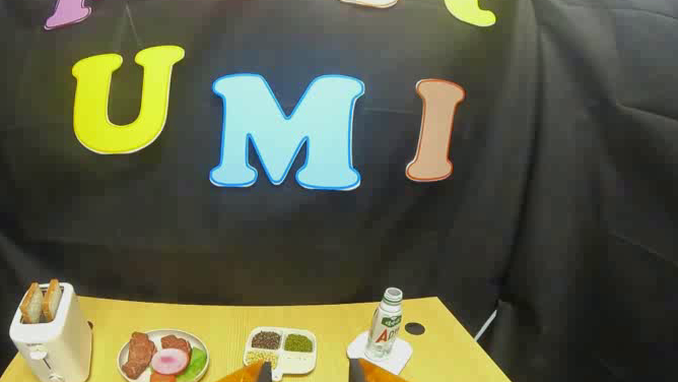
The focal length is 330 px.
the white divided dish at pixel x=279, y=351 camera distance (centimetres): 64.5
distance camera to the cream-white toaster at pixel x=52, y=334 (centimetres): 34.5
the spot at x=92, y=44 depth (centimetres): 55.4
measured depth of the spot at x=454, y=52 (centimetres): 78.6
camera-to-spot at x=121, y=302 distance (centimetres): 74.2
